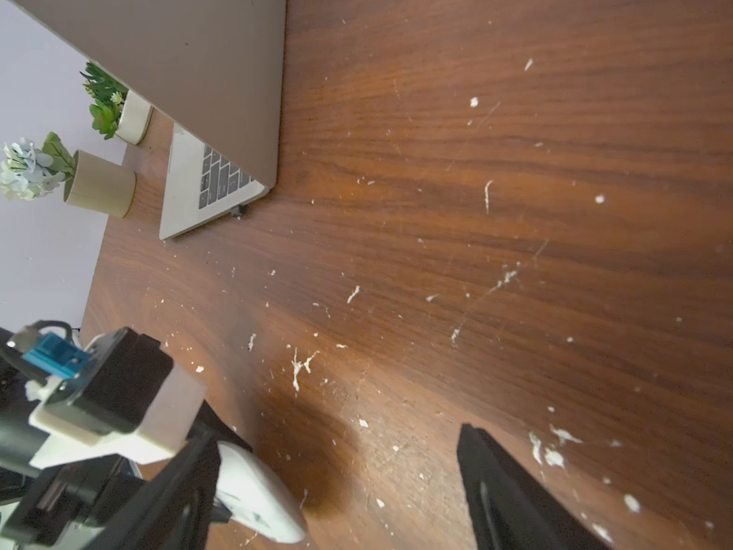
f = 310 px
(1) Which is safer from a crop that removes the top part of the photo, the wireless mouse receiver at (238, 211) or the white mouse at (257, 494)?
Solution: the white mouse
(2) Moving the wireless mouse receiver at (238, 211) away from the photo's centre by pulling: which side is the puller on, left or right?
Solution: left
